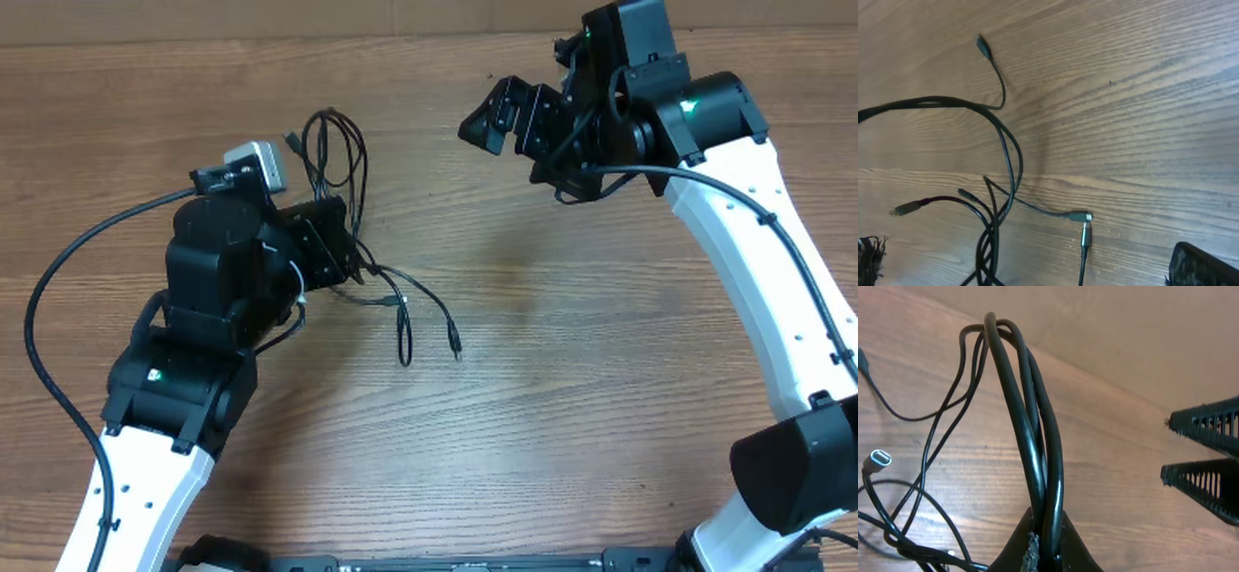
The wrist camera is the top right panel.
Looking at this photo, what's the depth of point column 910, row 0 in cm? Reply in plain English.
The depth is 54.4 centimeters.
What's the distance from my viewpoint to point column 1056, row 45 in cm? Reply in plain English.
Maybe 36.9 centimeters.
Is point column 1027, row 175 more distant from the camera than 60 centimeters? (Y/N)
N
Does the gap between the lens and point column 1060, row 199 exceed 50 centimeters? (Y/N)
N
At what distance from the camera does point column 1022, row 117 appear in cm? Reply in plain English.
Somewhere near 41.1 centimeters.
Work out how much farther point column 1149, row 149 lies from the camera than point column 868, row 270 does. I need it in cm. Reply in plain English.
by 23.2 centimeters
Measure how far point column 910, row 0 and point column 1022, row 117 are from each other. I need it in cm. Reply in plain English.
Around 35.3 centimeters, point to point.
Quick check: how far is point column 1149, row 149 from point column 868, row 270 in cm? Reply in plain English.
Roughly 28.3 centimeters in a straight line.
